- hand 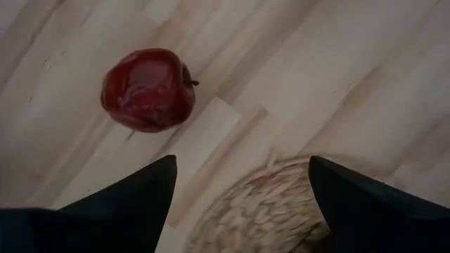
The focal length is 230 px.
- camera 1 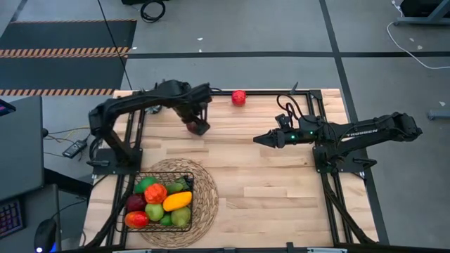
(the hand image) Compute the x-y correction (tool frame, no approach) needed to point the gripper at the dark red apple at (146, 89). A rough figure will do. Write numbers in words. left: seventy-eight millimetres; up: twenty-one millimetres
